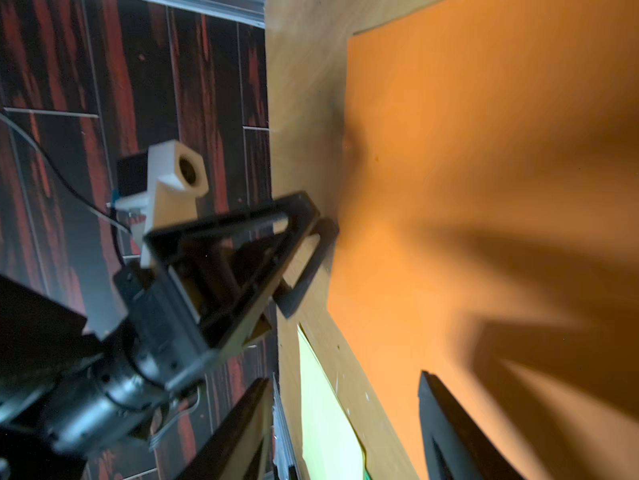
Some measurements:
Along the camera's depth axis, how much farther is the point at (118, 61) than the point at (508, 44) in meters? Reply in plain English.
Depth difference is 0.405 m.

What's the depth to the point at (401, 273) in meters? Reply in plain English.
That's 0.131 m.

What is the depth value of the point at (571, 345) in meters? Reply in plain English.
0.063 m from the camera.

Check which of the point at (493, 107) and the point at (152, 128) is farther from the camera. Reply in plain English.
The point at (152, 128) is further away.

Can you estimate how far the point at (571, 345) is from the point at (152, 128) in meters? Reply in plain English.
~0.618 m

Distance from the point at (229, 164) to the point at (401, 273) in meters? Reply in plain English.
It's about 0.515 m.

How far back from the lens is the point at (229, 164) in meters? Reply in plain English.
Around 0.566 m.

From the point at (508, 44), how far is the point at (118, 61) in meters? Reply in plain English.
roughly 0.609 m

